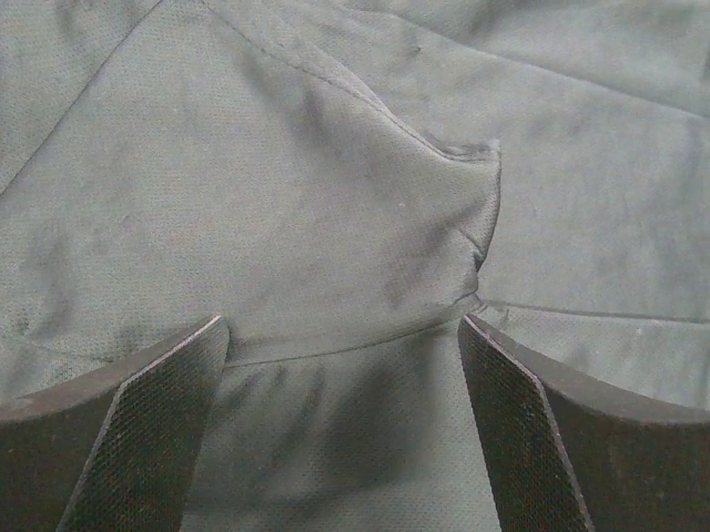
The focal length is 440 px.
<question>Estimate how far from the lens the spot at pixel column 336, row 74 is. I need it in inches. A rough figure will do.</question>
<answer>7 inches</answer>
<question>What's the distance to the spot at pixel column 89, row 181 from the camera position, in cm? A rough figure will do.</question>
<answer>16 centimetres</answer>
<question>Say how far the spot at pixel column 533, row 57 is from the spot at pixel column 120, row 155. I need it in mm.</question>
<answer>191 millimetres</answer>
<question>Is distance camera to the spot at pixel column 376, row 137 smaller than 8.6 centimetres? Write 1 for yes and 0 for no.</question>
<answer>0</answer>
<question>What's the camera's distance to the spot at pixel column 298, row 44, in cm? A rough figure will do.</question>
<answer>18 centimetres</answer>
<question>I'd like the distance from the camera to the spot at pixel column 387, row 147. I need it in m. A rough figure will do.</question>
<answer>0.18 metres</answer>
